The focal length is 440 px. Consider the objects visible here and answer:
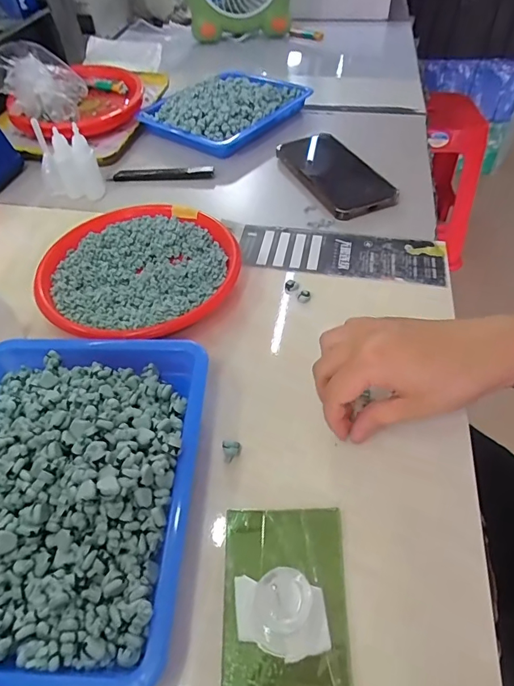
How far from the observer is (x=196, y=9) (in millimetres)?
879

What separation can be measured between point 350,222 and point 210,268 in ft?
0.56

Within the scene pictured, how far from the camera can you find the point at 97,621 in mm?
224

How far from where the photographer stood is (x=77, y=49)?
77.3 cm

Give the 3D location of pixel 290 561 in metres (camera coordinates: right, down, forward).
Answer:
(0.019, 0.125, 0.253)

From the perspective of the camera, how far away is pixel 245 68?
0.99 metres

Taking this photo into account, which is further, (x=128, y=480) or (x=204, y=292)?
(x=204, y=292)

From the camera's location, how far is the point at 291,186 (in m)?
0.53

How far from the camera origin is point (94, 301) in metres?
0.38

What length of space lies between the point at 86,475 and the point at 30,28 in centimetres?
87.0

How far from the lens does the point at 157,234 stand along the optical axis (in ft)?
1.46

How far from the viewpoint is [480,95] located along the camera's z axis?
6.469 feet

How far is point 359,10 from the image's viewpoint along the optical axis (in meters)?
1.06

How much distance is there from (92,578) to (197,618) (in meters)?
0.06

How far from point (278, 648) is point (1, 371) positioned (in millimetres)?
268

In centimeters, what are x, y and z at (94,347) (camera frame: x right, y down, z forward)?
(-12.4, 0.3, 33.8)

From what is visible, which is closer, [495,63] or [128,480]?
[128,480]

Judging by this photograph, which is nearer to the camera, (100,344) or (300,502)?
(300,502)

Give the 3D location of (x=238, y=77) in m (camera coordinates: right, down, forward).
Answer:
(-0.028, -0.403, 0.672)

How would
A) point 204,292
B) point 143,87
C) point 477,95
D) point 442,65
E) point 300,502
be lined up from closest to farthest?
point 300,502 < point 204,292 < point 143,87 < point 442,65 < point 477,95

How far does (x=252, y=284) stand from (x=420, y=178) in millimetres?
396

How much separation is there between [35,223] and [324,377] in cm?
38.4

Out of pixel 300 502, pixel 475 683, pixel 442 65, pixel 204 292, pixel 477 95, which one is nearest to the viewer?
pixel 475 683
